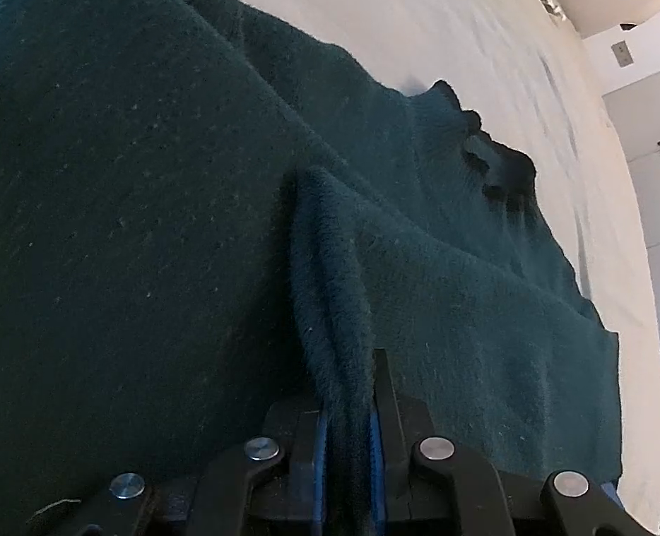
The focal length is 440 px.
- Out of the point at (634,159) and the point at (468,92), which one is the farther away?
[A] the point at (634,159) [B] the point at (468,92)
- [A]
- What's the distance from my viewpoint to the point at (215,311)?
[A] 3 inches [B] 6 inches [C] 2 inches [D] 4 inches
- [D]
- quick q: the point at (628,16) under 20 inches from the cam?
[A] No [B] Yes
- [A]
- How far off is the point at (458,18) from whoever took this picture?
[A] 53 inches [B] 29 inches [C] 16 inches [D] 8 inches
- [C]
- If I'm looking through this camera, how far away is the point at (221,286)?
[A] 3 inches [B] 5 inches
- [B]
- In this picture, how far from the camera is the point at (46,92)?
[A] 2 inches [B] 3 inches
- [B]
